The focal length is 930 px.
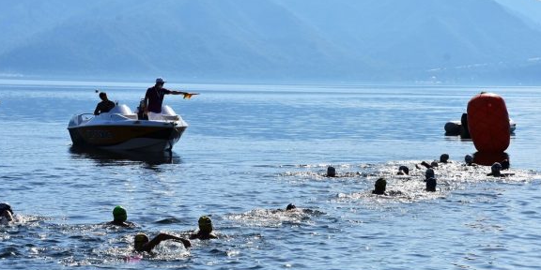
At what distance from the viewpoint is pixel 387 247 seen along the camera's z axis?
2030cm

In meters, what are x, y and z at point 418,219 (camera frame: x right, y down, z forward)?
(3.77, 2.16, 23.79)

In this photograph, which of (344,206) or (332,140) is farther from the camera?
(332,140)

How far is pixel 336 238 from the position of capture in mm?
21237

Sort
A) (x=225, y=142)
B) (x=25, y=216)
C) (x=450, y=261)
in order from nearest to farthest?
1. (x=450, y=261)
2. (x=25, y=216)
3. (x=225, y=142)

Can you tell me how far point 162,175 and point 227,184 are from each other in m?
3.43

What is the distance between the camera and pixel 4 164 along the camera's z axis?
36761mm

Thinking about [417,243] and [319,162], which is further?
[319,162]

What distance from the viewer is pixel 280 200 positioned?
1069 inches

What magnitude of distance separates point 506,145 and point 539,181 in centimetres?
1155

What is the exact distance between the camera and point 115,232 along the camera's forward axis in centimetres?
2129

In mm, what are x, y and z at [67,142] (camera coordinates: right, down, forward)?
(-10617, 417, 48604)

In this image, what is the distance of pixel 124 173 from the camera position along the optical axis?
33943 millimetres

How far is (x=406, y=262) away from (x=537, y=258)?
9.82 ft

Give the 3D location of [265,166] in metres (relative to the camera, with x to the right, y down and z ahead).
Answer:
(-0.21, 1.26, 37.41)

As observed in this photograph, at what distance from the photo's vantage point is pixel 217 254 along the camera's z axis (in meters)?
19.2

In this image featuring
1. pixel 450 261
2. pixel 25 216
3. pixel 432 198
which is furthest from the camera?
pixel 432 198

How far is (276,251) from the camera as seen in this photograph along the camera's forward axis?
64.4 feet

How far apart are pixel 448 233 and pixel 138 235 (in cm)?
752

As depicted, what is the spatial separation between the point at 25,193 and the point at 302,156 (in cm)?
1699

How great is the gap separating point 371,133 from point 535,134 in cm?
1114

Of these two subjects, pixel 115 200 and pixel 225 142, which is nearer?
pixel 115 200

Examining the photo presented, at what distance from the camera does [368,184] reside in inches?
1215
